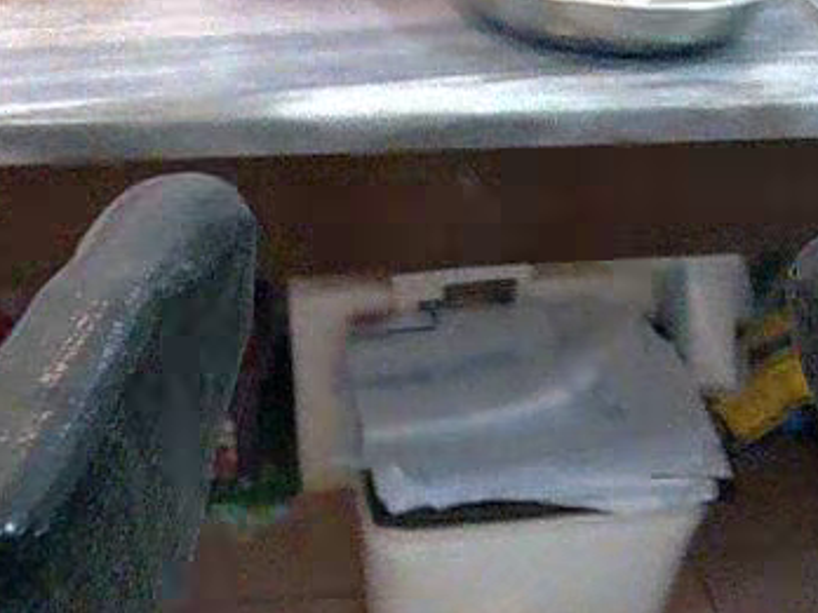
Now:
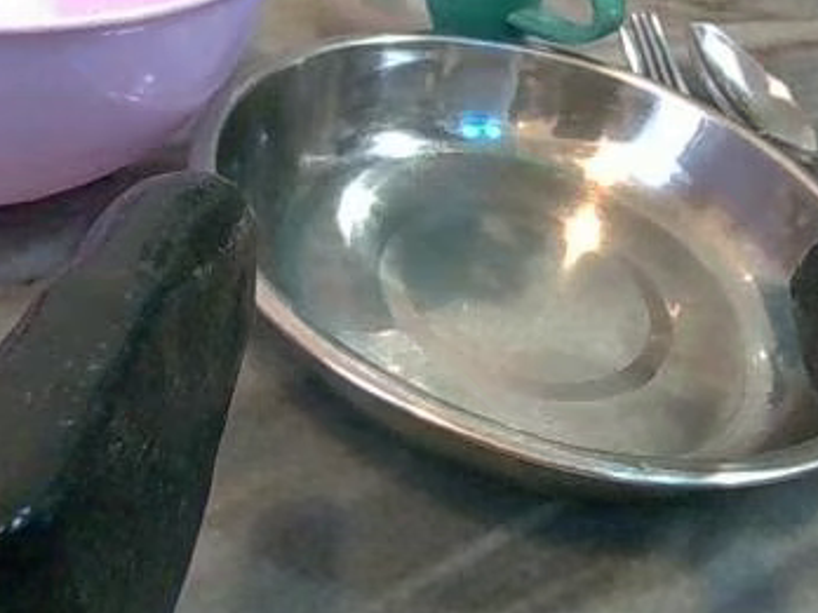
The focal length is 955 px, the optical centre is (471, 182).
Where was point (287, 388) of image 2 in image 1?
[461, 19]
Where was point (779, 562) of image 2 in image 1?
[669, 80]
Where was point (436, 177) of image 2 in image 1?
out of view
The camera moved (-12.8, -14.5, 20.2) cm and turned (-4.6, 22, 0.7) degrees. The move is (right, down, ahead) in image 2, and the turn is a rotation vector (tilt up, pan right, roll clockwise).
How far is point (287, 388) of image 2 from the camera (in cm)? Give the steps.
Match in image 1: (461, 19)
Lens distortion: small
With the camera's turn undone = (461, 19) rotated by (4.6, -22, -0.7) degrees = (67, -77)
Parallax in y = -77 - 388 = -465 px
Pixels from centre = -77 - 182 = -259 px
Depth = (focal length × move down - pixels from centre × move ahead) / parallax = (955 × (-14.5) - (-259) × 20.2) / (-465) = (-13847.5 - (-5231.8)) / (-465) = -8615.7 / (-465) = 18.5 cm
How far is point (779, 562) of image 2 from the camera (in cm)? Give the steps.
Match in image 1: (669, 80)
Lens distortion: small
With the camera's turn undone = (669, 80) rotated by (4.6, -22, -0.7) degrees = (296, 1)
Parallax in y = 1 - 562 = -561 px
Pixels from centre = 1 - 182 = -181 px
Depth = (focal length × move down - pixels from centre × move ahead) / parallax = (955 × (-14.5) - (-181) × 20.2) / (-561) = (-13847.5 - (-3656.2)) / (-561) = -10191.3 / (-561) = 18.2 cm
